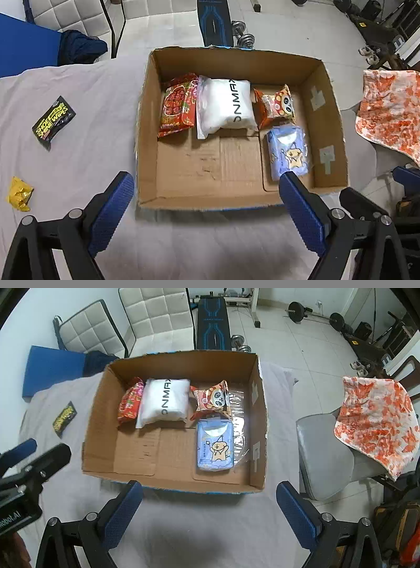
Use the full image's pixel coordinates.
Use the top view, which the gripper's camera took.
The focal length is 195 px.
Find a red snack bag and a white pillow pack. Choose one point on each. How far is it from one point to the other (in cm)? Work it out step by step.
Red snack bag: pixel (177, 105), depth ≈ 33.8 cm
White pillow pack: pixel (226, 105), depth ≈ 32.8 cm
Offset across the image ≈ 8.4 cm
Depth offset = 33.8 − 32.8 = 1.0 cm
Straight-line distance = √(offset across the image² + depth offset²) = √(8.4² + 1.0²) = 8.5 cm
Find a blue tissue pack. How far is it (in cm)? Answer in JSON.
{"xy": [288, 153], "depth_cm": 33.2}
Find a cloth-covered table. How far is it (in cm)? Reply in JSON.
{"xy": [84, 156], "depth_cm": 33.7}
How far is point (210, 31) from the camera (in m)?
1.262
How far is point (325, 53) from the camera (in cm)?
144.8
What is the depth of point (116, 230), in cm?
28.8
